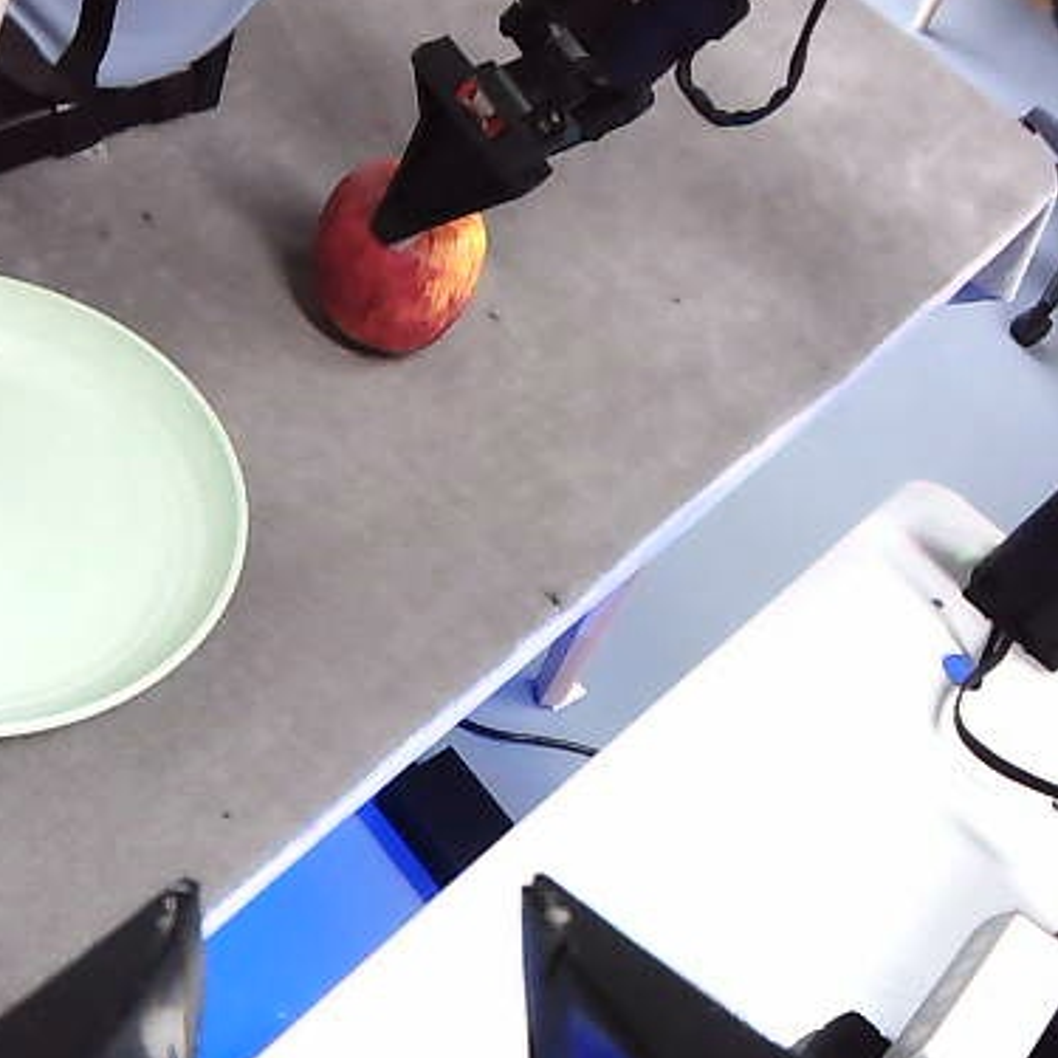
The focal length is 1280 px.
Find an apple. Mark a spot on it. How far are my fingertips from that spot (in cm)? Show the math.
Where the fingertips would meet: at (361, 920), depth ≈ 13.3 cm
Apple: at (393, 294), depth ≈ 53.0 cm
Ahead = object depth - fingertip depth = 53.0 - 13.3 = 39.7 cm
Right of the fingertips ≈ 1.3 cm
Down from the fingertips ≈ -17.9 cm
Distance = sqrt(ahead^2 + right^2 + down^2) = sqrt(39.7^2 + 1.3^2 + (-17.9)^2) = 43.6 cm
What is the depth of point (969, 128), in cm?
84.9
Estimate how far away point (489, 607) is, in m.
0.509
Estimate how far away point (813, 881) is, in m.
0.486
